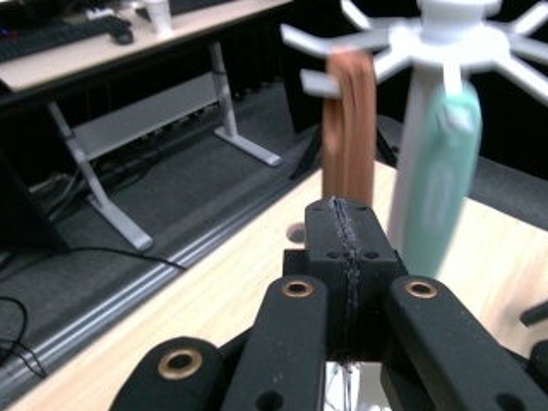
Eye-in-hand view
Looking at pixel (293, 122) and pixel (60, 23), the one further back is pixel (293, 122).
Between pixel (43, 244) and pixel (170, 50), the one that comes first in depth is pixel (170, 50).
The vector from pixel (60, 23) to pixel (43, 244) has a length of 0.8 m.
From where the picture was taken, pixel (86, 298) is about 1.4 m away.
